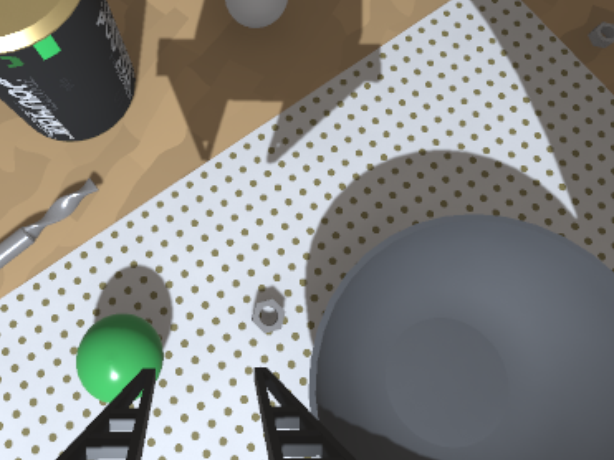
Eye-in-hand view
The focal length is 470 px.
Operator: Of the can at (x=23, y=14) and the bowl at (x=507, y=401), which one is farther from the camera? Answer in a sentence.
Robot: It would be the bowl.
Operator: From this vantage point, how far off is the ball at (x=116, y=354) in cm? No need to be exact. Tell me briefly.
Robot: 21 cm.
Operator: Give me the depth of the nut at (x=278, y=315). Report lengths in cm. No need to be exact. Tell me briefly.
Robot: Somewhere near 26 cm.
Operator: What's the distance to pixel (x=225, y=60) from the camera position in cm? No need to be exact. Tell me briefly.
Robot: 29 cm or so.
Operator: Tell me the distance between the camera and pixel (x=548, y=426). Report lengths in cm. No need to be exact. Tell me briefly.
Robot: 27 cm.
